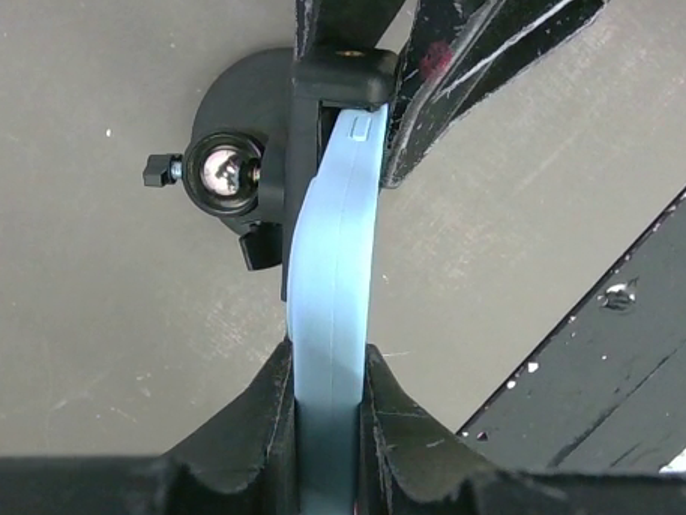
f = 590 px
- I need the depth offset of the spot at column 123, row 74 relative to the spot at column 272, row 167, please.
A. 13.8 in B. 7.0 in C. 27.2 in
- B
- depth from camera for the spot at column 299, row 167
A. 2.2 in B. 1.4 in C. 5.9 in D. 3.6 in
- C
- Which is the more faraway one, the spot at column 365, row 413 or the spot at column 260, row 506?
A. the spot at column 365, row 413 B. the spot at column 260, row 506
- A
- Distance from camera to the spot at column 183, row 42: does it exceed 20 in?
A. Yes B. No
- B
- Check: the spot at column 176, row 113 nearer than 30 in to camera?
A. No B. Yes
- B
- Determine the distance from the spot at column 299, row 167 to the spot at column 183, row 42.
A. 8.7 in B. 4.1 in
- A
